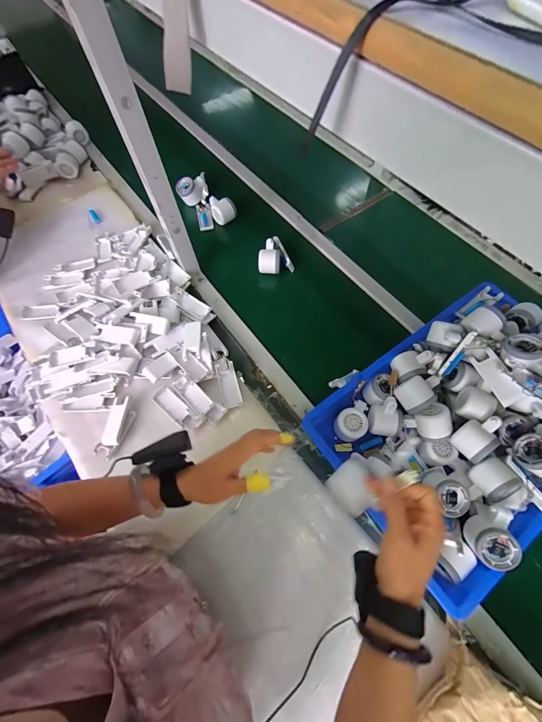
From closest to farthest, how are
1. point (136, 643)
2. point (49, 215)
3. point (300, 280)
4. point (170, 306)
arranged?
point (136, 643)
point (170, 306)
point (300, 280)
point (49, 215)

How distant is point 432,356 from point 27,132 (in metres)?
1.280

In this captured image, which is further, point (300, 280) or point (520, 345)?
point (300, 280)

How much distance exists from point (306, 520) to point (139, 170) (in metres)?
0.698

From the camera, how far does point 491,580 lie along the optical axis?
1.361 feet

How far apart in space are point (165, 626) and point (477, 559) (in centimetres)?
45.6

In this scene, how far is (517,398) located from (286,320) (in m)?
0.532

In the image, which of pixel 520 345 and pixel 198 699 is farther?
pixel 520 345

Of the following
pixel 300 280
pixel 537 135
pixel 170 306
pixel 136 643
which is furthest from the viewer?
pixel 300 280

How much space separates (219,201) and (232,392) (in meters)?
0.550

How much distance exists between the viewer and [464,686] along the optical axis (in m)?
0.376

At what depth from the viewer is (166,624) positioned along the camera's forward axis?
0.891ft

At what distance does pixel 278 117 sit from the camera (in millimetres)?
839

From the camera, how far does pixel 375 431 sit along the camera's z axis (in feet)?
1.821

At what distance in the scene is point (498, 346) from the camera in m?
0.521

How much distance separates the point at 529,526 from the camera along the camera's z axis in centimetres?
45.0

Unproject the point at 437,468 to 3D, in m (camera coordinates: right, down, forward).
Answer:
(0.302, 0.195, 0.517)

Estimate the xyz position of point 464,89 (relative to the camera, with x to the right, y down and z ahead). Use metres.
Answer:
(0.089, -0.124, 0.132)

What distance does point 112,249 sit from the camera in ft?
2.581

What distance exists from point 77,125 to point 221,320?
85.1 cm

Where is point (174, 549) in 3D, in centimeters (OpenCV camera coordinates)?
(-16.7, 32.5, 50.3)

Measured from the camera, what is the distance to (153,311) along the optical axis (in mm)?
687

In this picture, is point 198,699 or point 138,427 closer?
point 198,699
